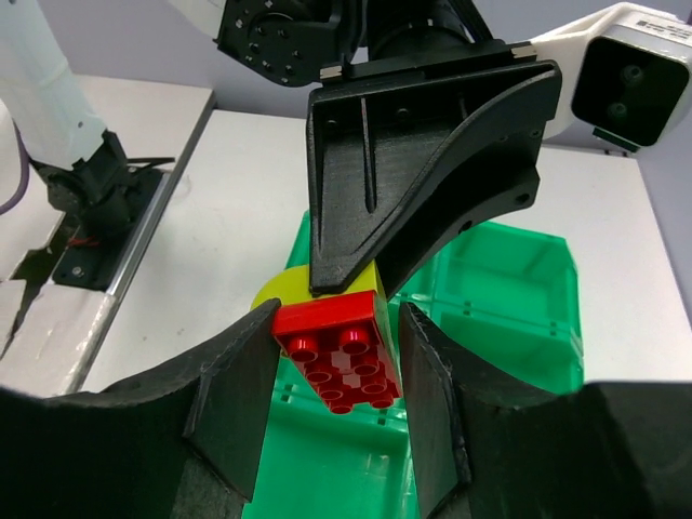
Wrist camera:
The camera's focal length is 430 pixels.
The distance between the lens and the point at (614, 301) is 54 centimetres.
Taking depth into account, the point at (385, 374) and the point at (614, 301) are 50 centimetres apart.
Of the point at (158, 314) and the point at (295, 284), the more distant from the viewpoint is the point at (158, 314).
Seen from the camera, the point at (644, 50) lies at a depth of 16 centimetres.
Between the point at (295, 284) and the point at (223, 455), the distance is 8 centimetres.
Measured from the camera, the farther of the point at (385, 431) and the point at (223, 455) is the point at (385, 431).
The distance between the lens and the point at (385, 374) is 15 centimetres.
